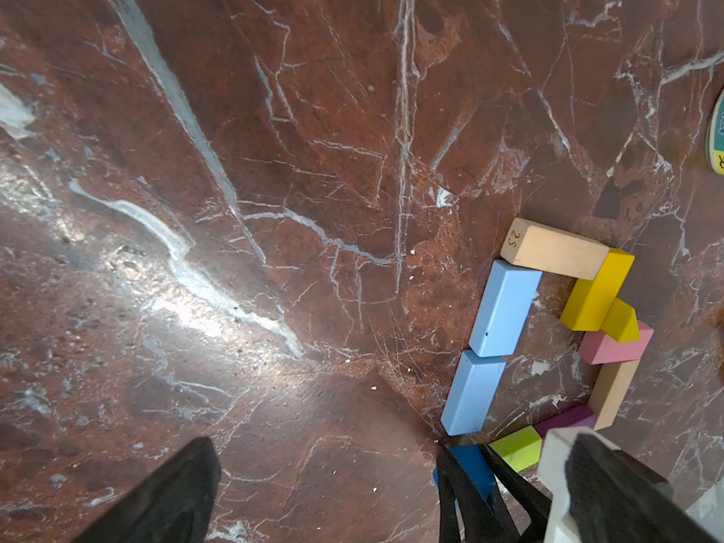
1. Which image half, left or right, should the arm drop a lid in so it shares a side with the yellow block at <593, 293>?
Right.
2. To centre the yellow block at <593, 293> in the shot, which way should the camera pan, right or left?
Right.
